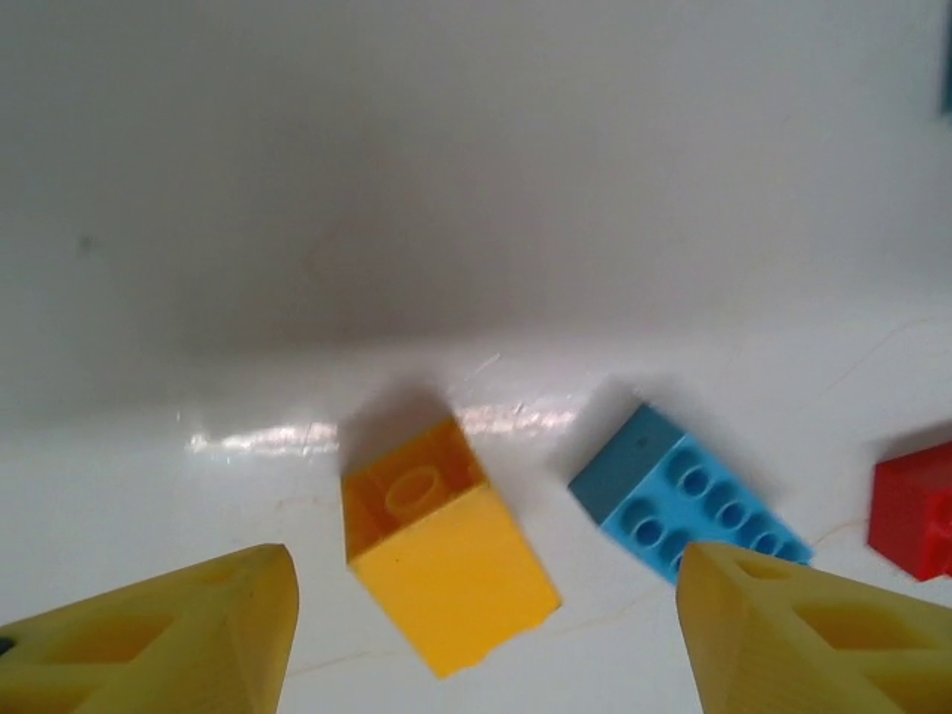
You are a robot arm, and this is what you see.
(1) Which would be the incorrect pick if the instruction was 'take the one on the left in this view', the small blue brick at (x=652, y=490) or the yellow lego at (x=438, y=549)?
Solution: The small blue brick
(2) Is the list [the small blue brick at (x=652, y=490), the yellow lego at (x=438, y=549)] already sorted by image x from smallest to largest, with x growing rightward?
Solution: No
